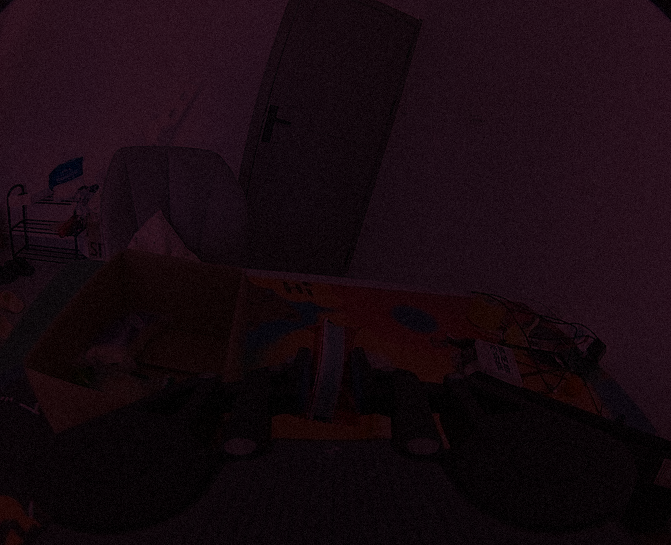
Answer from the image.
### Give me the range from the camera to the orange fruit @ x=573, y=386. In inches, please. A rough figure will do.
17

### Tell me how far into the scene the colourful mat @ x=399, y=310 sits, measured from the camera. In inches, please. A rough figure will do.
23

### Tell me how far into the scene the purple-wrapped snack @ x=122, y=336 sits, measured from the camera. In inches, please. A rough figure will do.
9

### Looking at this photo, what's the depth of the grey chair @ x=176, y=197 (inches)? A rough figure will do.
32

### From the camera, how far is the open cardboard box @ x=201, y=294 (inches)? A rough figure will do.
13

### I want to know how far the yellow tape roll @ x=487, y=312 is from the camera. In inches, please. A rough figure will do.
23

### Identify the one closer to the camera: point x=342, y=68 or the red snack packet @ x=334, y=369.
red snack packet @ x=334, y=369

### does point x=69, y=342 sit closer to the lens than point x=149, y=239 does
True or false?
True

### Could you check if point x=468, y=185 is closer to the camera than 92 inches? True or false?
True

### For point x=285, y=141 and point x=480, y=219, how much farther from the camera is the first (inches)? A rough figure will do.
24

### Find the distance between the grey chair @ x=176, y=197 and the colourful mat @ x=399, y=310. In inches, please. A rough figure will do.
28

